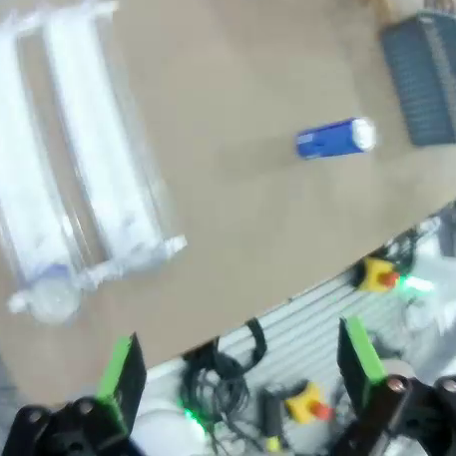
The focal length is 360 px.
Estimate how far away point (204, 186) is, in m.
0.514
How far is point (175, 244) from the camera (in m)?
0.494
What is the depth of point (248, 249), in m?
0.556
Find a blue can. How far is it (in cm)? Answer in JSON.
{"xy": [351, 136], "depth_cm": 47.5}
